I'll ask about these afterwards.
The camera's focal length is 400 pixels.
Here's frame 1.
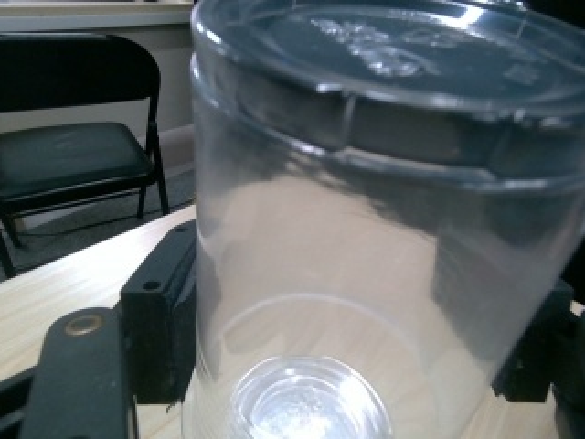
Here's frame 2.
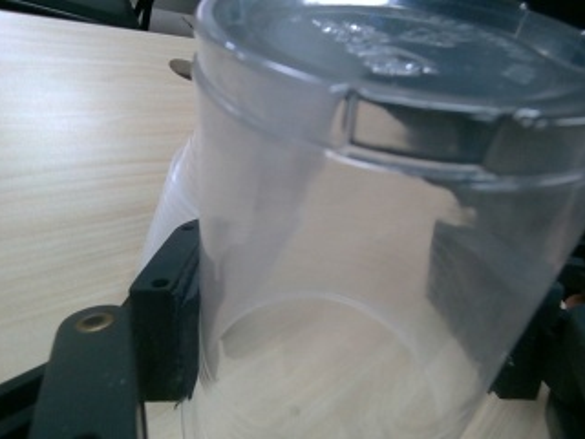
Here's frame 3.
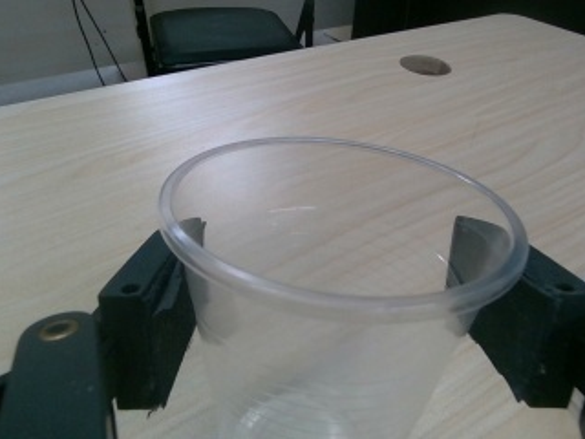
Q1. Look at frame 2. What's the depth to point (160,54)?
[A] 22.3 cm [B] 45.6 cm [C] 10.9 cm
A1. B

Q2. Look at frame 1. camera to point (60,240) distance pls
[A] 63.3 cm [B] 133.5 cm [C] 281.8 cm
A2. B

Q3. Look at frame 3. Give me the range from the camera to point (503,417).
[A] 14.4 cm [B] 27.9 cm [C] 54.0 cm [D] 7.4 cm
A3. A

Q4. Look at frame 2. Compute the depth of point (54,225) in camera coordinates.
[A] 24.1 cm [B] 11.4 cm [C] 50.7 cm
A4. A

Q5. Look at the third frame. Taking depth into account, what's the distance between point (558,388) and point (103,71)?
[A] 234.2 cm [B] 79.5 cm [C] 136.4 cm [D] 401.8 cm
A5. C

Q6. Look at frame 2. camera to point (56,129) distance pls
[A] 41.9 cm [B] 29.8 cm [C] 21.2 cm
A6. B

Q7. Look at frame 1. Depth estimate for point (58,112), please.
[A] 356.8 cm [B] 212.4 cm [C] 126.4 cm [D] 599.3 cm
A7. C

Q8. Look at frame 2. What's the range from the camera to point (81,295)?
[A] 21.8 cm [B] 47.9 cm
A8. A

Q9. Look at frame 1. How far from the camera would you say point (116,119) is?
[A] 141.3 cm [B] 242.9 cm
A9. A

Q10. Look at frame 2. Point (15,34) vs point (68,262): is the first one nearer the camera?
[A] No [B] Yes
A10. A

